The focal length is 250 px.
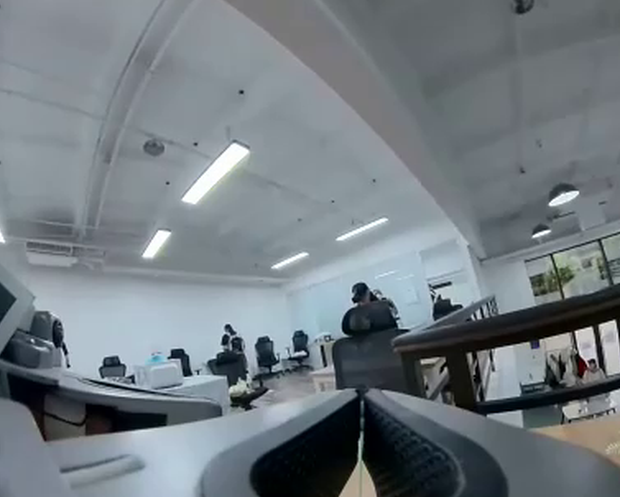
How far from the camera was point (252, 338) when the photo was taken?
6.42 m

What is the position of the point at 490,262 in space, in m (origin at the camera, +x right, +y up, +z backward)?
(4.591, -0.277, -5.280)

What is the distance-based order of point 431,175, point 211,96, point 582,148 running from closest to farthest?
point 431,175 → point 211,96 → point 582,148

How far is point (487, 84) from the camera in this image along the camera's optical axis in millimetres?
2489

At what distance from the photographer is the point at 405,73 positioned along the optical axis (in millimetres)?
2492

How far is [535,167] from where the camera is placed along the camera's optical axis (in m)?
3.79

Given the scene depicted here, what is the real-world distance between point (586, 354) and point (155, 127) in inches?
444.88

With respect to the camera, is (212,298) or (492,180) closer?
(492,180)

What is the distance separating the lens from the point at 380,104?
49.07 inches

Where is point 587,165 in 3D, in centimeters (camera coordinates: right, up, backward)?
(606.7, 215.6, -337.2)

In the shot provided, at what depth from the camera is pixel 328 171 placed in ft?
14.54

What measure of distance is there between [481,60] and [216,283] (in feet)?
22.76

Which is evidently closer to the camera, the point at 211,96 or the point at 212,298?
the point at 211,96

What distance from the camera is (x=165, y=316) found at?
5.48 meters

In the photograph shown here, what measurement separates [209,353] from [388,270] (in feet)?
15.67

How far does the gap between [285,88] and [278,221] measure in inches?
135.13

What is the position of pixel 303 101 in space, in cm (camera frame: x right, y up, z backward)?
(-13.8, 183.3, -295.2)

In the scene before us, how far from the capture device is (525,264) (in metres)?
4.70

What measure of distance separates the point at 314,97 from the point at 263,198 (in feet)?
7.94

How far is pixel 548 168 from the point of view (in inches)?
148.05

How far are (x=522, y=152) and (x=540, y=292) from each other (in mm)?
3393

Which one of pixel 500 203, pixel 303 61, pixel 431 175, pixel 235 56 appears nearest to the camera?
pixel 303 61
